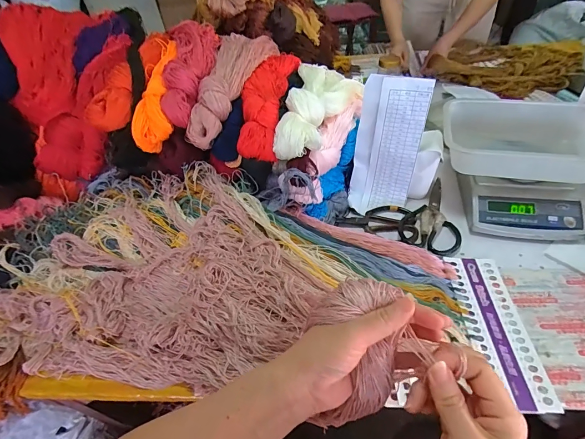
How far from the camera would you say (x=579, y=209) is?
0.592 meters

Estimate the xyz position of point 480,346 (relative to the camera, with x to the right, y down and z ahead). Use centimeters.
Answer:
(26.6, 18.0, 47.8)

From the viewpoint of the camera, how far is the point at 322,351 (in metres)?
0.276

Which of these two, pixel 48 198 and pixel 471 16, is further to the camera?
pixel 471 16

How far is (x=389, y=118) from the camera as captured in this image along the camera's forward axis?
0.630 meters

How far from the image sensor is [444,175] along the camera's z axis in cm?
73.5

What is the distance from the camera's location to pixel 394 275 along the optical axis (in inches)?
21.78

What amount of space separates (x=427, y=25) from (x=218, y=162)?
3.853ft

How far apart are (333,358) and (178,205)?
450mm

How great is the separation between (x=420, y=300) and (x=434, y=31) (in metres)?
1.245

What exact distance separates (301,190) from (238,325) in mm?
262

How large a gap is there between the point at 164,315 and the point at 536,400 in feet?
1.746

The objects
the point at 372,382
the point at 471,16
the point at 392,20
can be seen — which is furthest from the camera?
the point at 392,20

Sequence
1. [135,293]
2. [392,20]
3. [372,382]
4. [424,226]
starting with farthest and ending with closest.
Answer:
[392,20] > [424,226] > [135,293] > [372,382]

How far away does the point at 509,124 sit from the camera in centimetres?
71.6

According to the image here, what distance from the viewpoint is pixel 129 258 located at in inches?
24.08

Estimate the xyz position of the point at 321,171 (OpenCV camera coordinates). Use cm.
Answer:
(5.7, -9.3, 65.4)

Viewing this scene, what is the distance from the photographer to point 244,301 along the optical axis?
1.629 ft

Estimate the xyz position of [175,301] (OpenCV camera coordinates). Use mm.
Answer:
(-195, 136, 561)

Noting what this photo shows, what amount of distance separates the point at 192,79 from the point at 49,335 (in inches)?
19.50

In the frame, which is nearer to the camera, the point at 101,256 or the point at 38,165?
the point at 101,256

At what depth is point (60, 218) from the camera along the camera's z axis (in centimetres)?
63.6

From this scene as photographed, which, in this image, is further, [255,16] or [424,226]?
[255,16]
